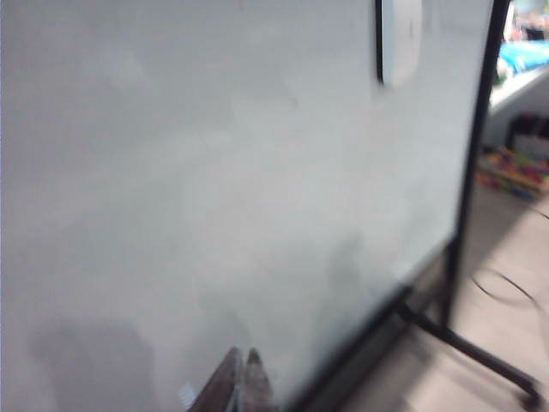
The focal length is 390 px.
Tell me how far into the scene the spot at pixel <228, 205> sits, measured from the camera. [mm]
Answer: Its depth is about 415 millimeters.
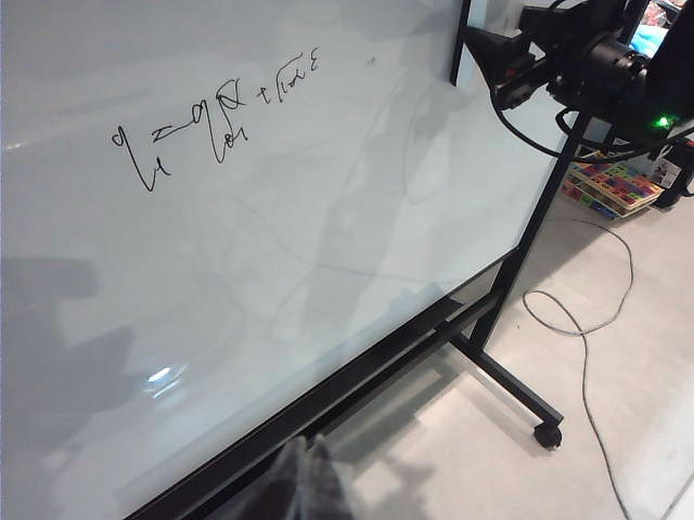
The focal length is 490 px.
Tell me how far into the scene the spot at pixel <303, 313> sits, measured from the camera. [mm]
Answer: Its depth is about 561 millimeters.
